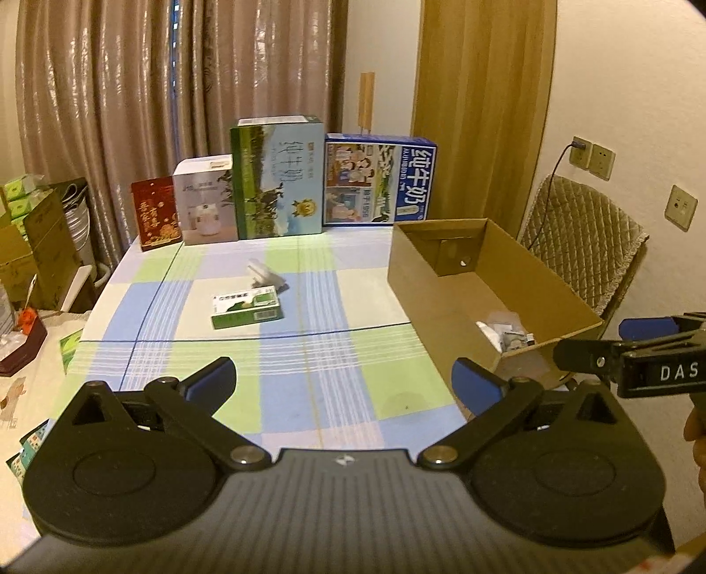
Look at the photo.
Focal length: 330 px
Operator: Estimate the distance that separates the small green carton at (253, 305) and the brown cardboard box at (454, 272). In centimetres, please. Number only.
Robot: 41
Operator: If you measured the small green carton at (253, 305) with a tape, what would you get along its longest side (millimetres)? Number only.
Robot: 110
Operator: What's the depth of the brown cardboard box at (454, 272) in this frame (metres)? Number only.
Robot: 0.66
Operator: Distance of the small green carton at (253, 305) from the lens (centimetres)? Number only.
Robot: 52
